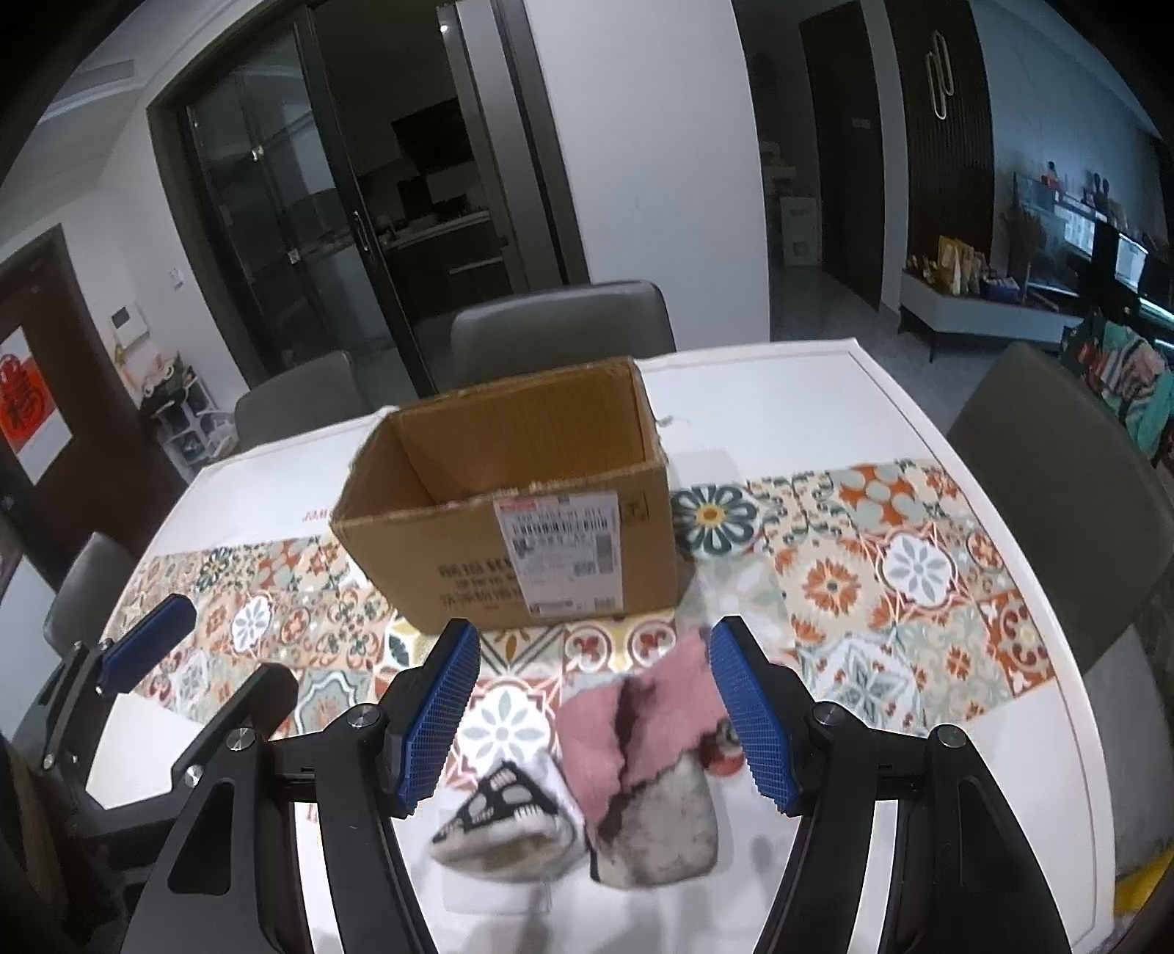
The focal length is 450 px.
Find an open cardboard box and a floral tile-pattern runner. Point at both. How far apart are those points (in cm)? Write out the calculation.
Open cardboard box: pixel (529, 514), depth ≈ 26.8 cm
Floral tile-pattern runner: pixel (910, 573), depth ≈ 32.1 cm
Offset across the image ≈ 31.9 cm
Depth offset = 32.1 - 26.8 = 5.3 cm
Distance = √(offset across the image² + depth offset²) = √(31.9² + 5.3²) = 32.3 cm
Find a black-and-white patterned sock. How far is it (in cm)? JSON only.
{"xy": [507, 821], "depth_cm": 19.7}
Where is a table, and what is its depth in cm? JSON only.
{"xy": [793, 410], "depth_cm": 50.7}
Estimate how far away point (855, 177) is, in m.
1.94
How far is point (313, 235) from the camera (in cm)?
122.6
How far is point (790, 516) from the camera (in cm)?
39.7
